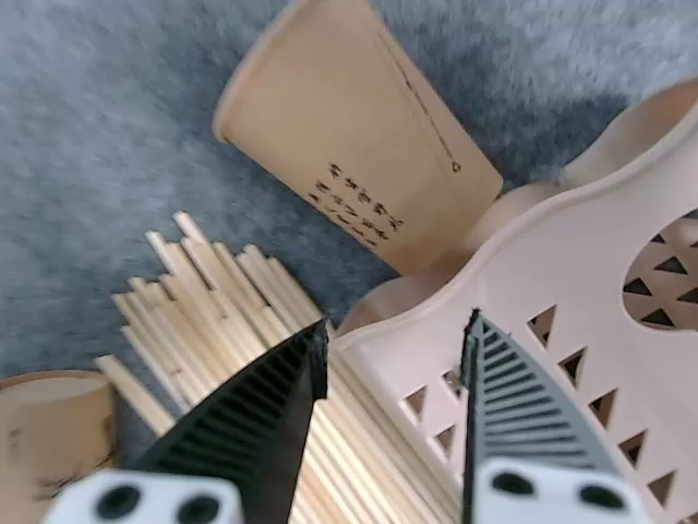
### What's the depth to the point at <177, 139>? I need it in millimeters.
Looks like 231 mm.

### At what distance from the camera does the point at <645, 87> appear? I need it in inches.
Its depth is about 7.5 in.

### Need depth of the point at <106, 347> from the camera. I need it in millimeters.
About 257 mm.

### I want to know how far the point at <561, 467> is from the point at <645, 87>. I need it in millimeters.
Around 171 mm.

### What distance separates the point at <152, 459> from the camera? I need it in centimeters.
I'd say 8.4 cm.

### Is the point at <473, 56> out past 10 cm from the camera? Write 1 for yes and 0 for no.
1

